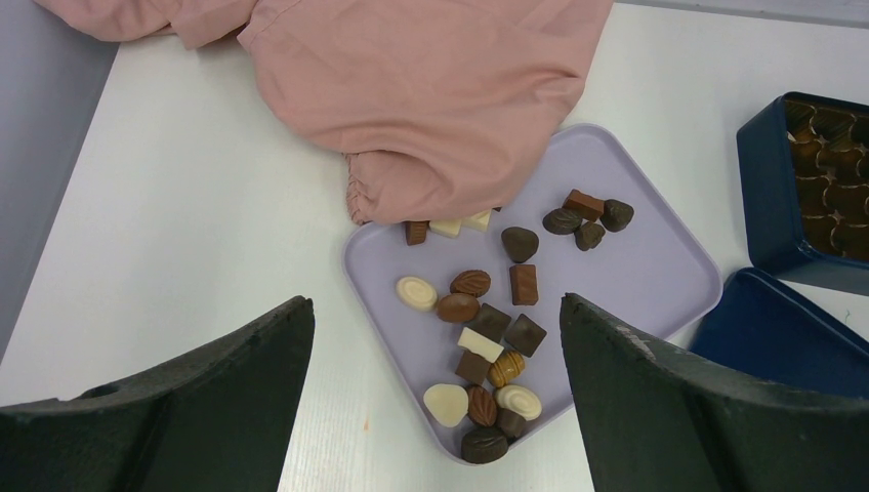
Prompt: Where, left or right, would the lilac tray at pixel x=650, y=277 be in a left-right mirrored copy of the picture?
[A] right [B] left
Response: [B] left

Prompt: Would the test x < width / 2 evaluate to true for the lilac tray at pixel x=650, y=277?
[A] yes [B] no
Response: [B] no

